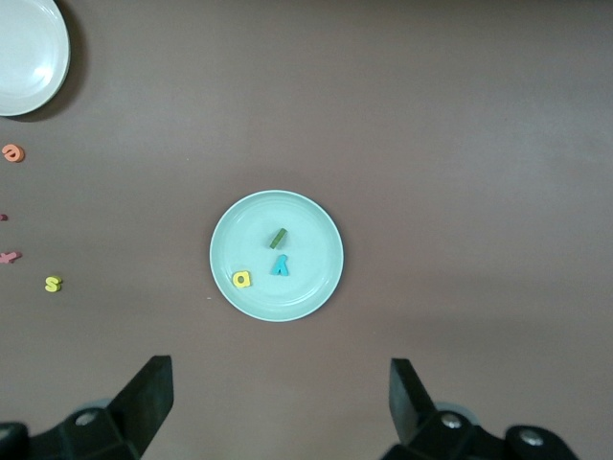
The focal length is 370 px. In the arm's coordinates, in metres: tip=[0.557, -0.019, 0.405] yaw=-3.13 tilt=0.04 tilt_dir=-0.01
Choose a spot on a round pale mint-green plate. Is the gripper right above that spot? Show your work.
Round pale mint-green plate: at (245, 232)
Where the gripper would land: (309, 240)
Offset right in the picture: about -0.096 m
Offset up in the picture: about 0.012 m
Picture right, in the arm's axes = (cos(yaw), sin(yaw)) = (cos(-3.13), sin(-3.13)) = (-1.000, -0.012)
Picture up, in the arm's axes = (-sin(yaw), cos(yaw)) = (0.012, -1.000)
Move = offset right * picture right + offset up * picture up = -0.096 * (-1.000, -0.012) + 0.012 * (0.012, -1.000) = (0.096, -0.011) m
Target = tip + move = (0.557, -0.019) + (0.096, -0.011) = (0.653, -0.030) m
Distance to move = sqrt(0.096^2 + (-0.011)^2) = 0.097 m
Lined up (within 0.02 m)? 0.097 >= 0.02, so no
